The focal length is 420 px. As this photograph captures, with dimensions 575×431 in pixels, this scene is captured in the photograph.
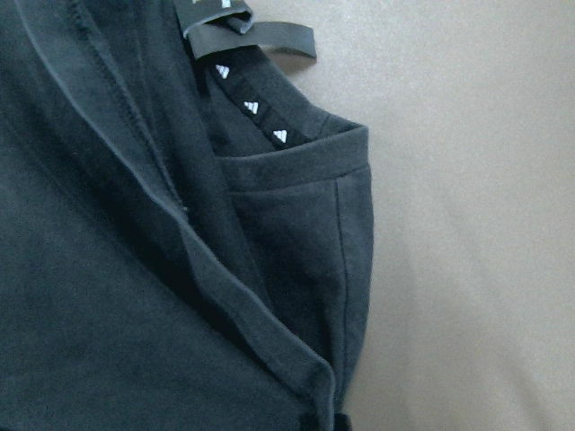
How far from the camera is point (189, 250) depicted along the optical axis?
159mm

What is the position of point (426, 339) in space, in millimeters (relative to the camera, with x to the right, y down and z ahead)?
(55, 50, 165)

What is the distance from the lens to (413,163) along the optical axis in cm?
17.8

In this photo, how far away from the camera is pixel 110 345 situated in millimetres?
162

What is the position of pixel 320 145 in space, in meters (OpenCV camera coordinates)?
(0.012, -0.026, 0.159)

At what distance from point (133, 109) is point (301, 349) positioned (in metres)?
0.11

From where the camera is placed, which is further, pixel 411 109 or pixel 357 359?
pixel 411 109

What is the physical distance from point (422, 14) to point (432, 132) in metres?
0.06

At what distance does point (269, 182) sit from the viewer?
0.529ft

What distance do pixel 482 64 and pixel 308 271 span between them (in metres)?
0.12

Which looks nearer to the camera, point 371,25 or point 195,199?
point 195,199

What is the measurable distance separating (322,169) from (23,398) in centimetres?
14.5

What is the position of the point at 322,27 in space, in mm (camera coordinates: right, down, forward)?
(15, -87, 192)

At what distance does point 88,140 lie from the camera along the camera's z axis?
6.49 inches

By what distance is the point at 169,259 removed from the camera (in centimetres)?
16.4

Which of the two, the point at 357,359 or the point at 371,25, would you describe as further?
the point at 371,25

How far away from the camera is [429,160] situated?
0.583 feet

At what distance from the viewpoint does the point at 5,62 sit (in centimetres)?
17.1

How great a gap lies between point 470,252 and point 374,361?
5.9cm

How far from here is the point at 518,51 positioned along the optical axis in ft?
0.60

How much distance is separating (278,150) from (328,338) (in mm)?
77
